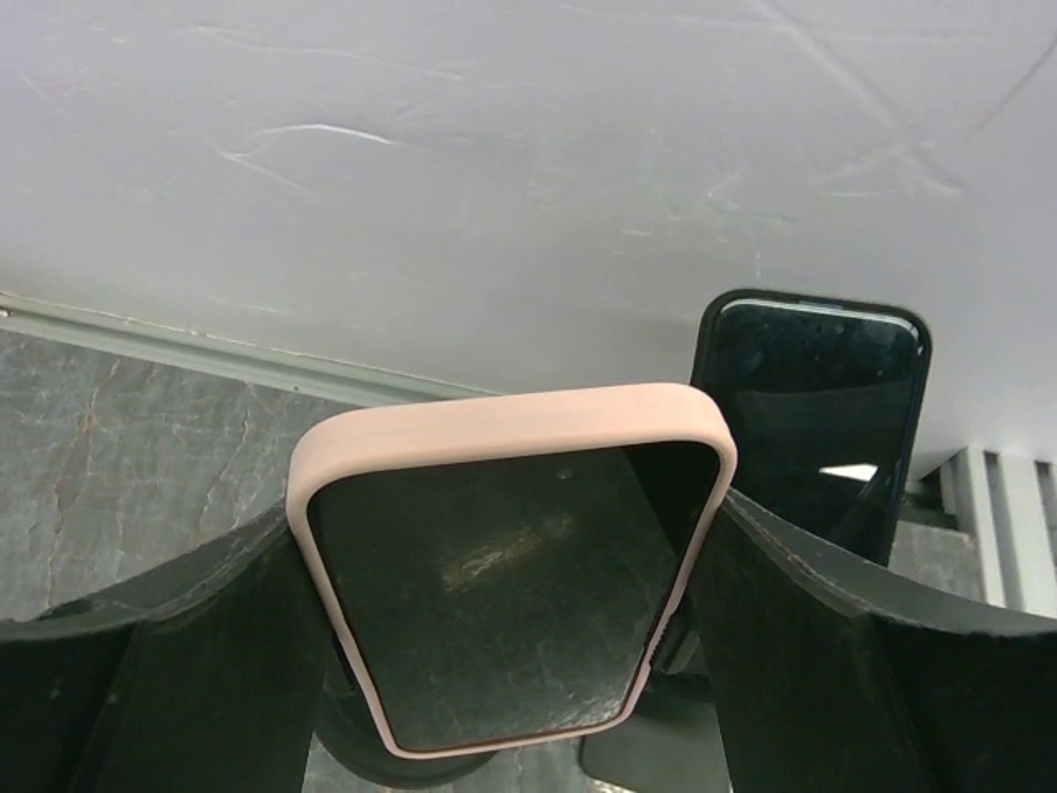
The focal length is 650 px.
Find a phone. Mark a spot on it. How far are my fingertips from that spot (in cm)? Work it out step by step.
Where the fingertips would meet: at (517, 488), depth ≈ 14.9 cm
Phone: at (501, 546), depth ≈ 11.9 cm
Ahead = object depth − fingertip depth = 11.9 − 14.9 = -3.0 cm
Right of the fingertips ≈ -0.3 cm
Down from the fingertips ≈ 0.6 cm
Straight-line distance = √(ahead² + right² + down²) = √((-3.0)² + (-0.3)² + 0.6²) = 3.1 cm
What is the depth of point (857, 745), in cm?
7.1
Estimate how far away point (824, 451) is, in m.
0.217
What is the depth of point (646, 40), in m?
0.227
